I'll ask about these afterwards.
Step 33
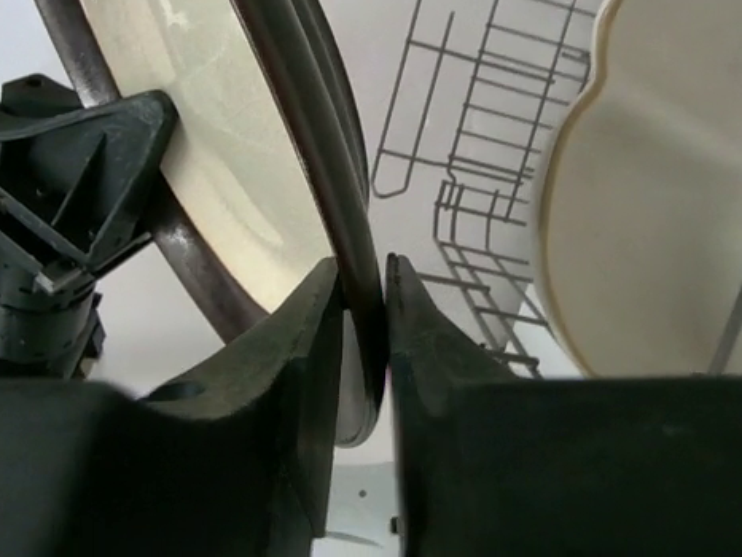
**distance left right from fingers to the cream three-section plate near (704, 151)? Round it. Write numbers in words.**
Right twelve centimetres

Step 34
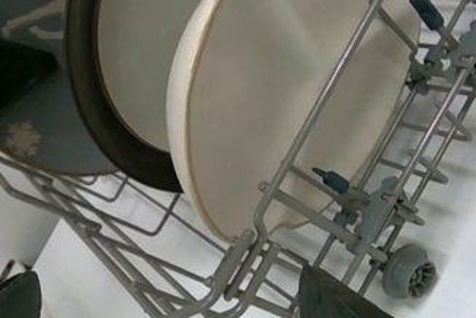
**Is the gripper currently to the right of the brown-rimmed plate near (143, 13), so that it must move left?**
Yes

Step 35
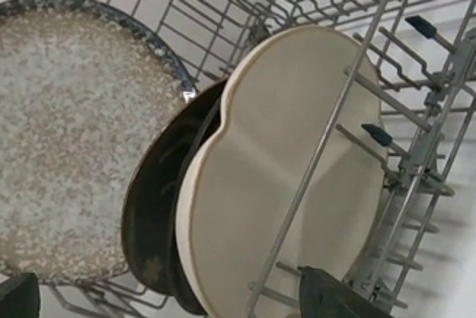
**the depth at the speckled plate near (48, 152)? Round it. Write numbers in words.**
Fifty-four centimetres

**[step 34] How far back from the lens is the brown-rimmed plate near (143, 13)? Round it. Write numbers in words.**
Thirty-six centimetres

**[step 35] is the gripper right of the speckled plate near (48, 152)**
Yes

